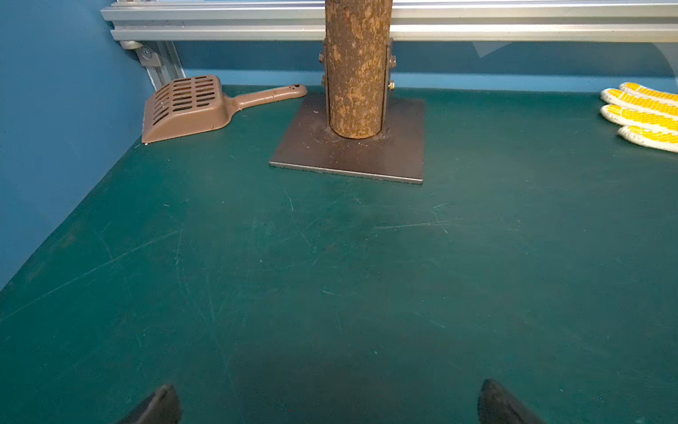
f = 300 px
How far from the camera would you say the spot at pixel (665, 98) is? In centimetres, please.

Looks like 32.3 centimetres.

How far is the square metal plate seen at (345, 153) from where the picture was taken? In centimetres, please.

Its depth is about 28.6 centimetres.

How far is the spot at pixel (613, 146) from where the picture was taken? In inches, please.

Its depth is about 11.3 inches.

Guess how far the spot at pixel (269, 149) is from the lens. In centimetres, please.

It's about 30.0 centimetres away.

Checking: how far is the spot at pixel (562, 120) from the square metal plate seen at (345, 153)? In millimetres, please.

Estimated: 229 millimetres.

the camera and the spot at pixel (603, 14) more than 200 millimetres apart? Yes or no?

yes

